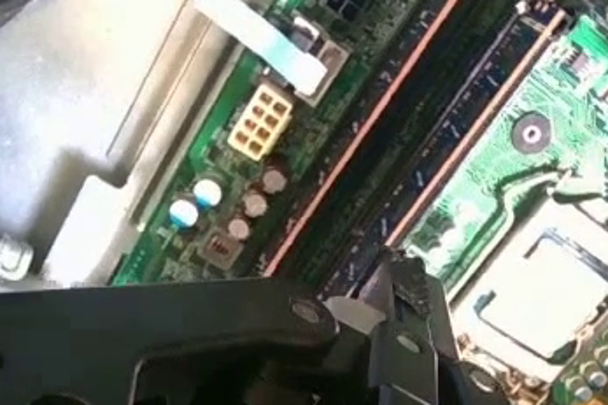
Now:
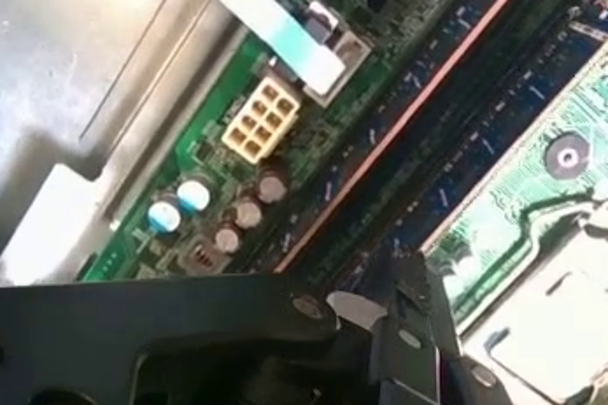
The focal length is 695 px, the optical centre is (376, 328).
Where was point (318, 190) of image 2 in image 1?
[313, 179]
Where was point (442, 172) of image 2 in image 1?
[420, 157]
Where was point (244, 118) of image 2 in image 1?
[246, 121]
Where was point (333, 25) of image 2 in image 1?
[315, 36]
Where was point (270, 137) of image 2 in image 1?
[269, 136]
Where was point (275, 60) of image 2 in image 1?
[269, 70]
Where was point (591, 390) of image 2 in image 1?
[575, 343]
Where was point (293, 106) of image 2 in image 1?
[286, 107]
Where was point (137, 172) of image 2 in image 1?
[158, 177]
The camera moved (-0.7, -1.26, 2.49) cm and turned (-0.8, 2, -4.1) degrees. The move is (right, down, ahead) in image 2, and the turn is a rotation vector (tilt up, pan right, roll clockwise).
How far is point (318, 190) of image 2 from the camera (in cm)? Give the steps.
Same point in image 1: (313, 179)
Lens distortion: small
With the camera's turn undone = (313, 179) rotated by (0.8, -2, 4.1) degrees = (299, 163)
Shift in y = 163 - 190 = -27 px
Pixels from centre = 163 - 328 = -165 px
Depth = (focal length × move down - pixels from centre × move ahead) / shift = (695 × (-1.26) - (-165) × 2.49) / (-27) = (-875.7 - (-410.85)) / (-27) = -464.85 / (-27) = 17.2 cm
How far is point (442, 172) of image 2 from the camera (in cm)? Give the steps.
Same point in image 1: (420, 157)
Lens distortion: small
With the camera's turn undone = (420, 157) rotated by (0.8, -2, 4.1) degrees = (408, 150)
Shift in x = 408 - 442 = -34 px
Pixels from centre = 408 - 376 = 32 px
Depth = (focal length × move right - pixels from centre × move ahead) / shift = (695 × (-0.7) - 32 × 2.49) / (-34) = (-486.5 - 79.68) / (-34) = -566.18 / (-34) = 16.7 cm
